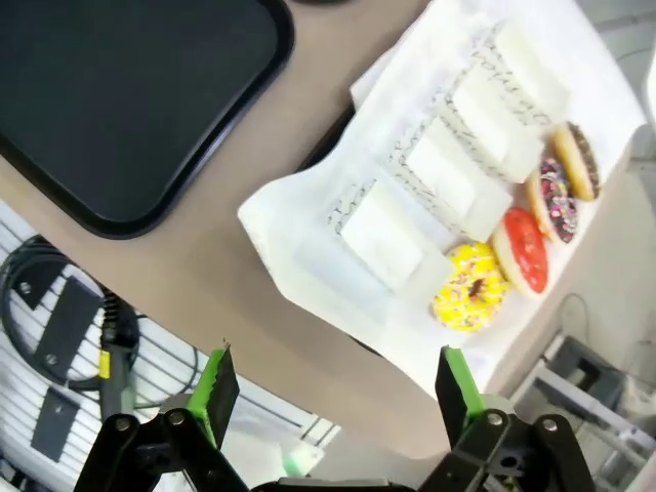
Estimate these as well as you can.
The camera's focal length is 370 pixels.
Input: depth of the donuts at x=470, y=290
Output: Roughly 11.6 inches
Input: depth of pixel x=234, y=52
Output: Roughly 8.8 inches
Input: depth of the white sleeve at x=384, y=236
Output: Roughly 10.5 inches
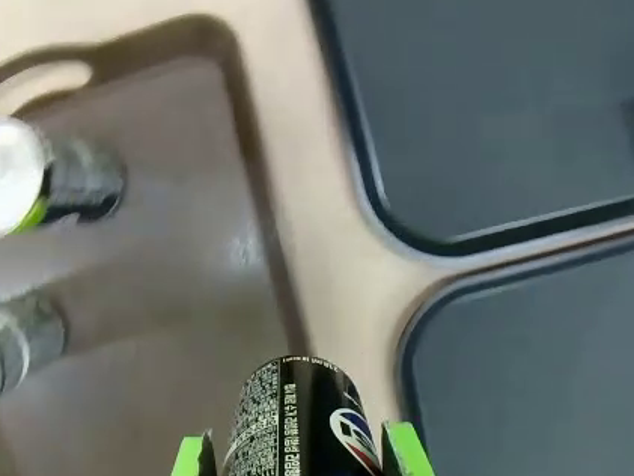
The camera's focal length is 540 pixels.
Input: depth of the can at x=295, y=455
Output: Roughly 4.7 inches
Input: depth of pixel x=249, y=12
Output: Roughly 12.9 inches
Input: depth of pixel x=515, y=418
Output: Roughly 13.7 inches
